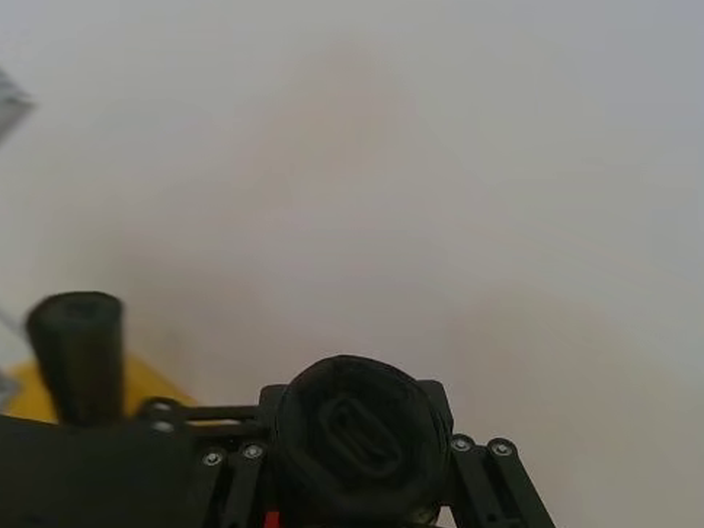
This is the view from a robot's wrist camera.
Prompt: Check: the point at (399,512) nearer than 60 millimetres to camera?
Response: no

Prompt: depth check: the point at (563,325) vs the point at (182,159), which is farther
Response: the point at (182,159)

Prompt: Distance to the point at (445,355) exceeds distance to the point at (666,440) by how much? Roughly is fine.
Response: 54 millimetres

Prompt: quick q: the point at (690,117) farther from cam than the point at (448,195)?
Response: no

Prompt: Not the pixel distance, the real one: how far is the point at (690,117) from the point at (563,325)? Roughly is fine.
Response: 90 millimetres

